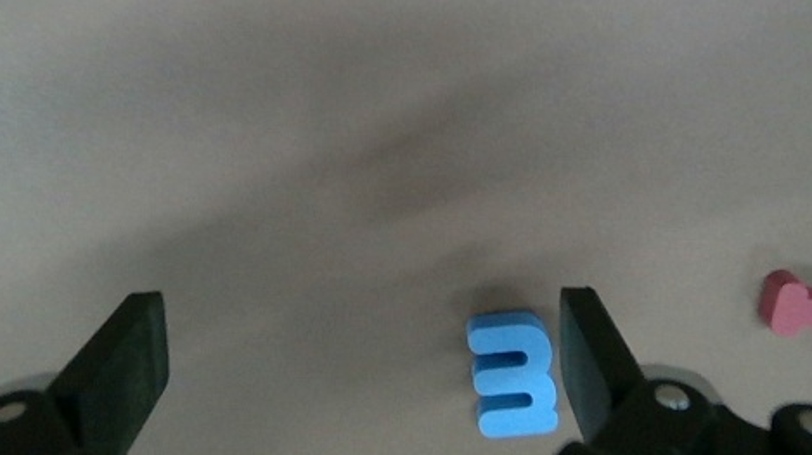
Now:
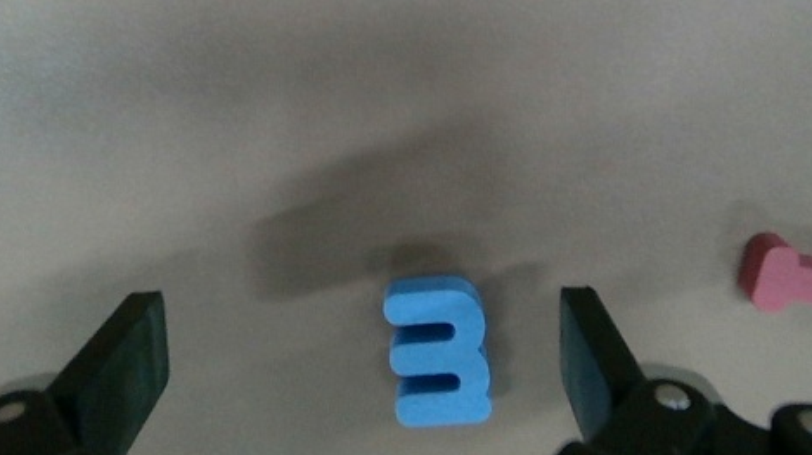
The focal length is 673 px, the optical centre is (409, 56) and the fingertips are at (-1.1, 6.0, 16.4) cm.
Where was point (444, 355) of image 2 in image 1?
[518, 378]
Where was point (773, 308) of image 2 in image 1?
[788, 333]
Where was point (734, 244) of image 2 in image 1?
[754, 280]
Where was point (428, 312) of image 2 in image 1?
[505, 343]
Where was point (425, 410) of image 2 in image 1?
[503, 423]
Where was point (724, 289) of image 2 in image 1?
[747, 317]
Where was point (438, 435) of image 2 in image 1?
[515, 443]
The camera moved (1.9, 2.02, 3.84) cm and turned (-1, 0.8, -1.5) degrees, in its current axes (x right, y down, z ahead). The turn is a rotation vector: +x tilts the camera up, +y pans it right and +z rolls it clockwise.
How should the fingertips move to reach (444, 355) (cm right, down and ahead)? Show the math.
Match in image 1: (518, 378)
Lens distortion: small
Corrected for the turn = (518, 378) rotated by (1, -0.8, 1.5) degrees = (499, 366)
Parallax in x = 499 - 444 = 55 px
Pixels from centre = 499 - 409 = 90 px
Depth = (focal length * move right - pixels from centre * move ahead) / parallax = (673 * 1.9 - 90 * 3.84) / 55 = (1278.7 - 345.6) / 55 = 933.1 / 55 = 17.0 cm
Right of the camera = (x - centre x) * depth / focal length = (444 - 409) * 17.0 / 673 = 0.9 cm
Down from the camera = (y - centre y) * depth / focal length = (355 - 56) * 17.0 / 673 = 7.6 cm
Offset = (right, down, depth) - fingertips = (0.9, 7.6, 17.0) - (-1.1, 6.0, 16.4) = (2.0, 1.6, 0.6) cm
Between the fingers? maybe
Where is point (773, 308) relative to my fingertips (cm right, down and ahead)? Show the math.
Match in image 1: (788, 333)
Lens distortion: small
Corrected for the turn = (788, 333) rotated by (1, -0.8, 1.5) degrees = (766, 327)
Parallax in y = 327 - 308 = 19 px
Pixels from centre = 327 - 56 = 271 px
Depth = (focal length * move down - pixels from centre * move ahead) / parallax = (673 * 2.02 - 271 * 3.84) / 19 = (1359.46 - 1040.64) / 19 = 318.82 / 19 = 16.8 cm
Right of the camera ~ 9.2 cm
Down from the camera ~ 6.4 cm
Offset = (right, down, depth) - fingertips = (9.2, 6.4, 16.8) - (-1.1, 6.0, 16.4) = (10.3, 0.4, 0.4) cm
Between the fingers? no
